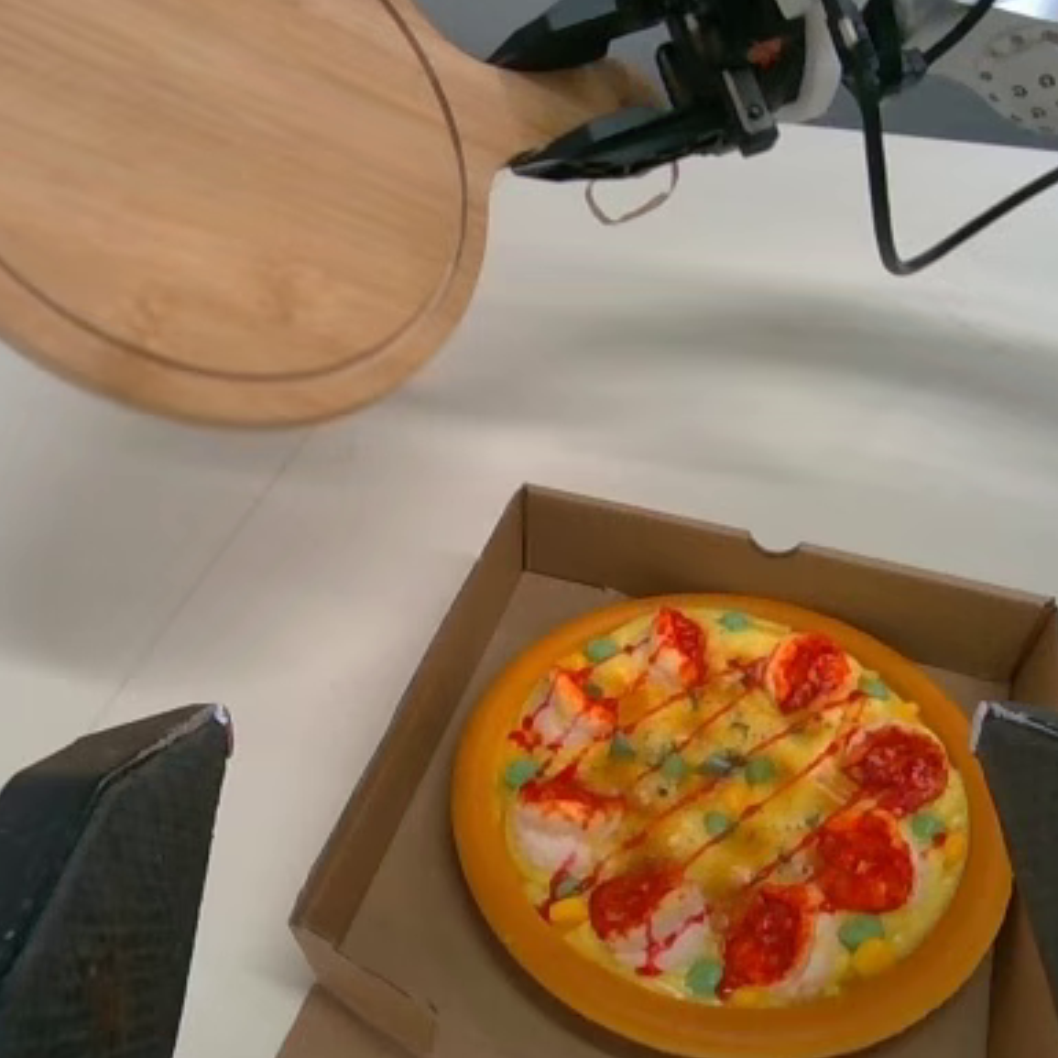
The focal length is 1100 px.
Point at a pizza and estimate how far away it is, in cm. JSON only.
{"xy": [735, 820], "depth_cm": 31.3}
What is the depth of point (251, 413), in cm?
29.6
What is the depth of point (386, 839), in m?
0.332
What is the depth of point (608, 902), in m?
0.298
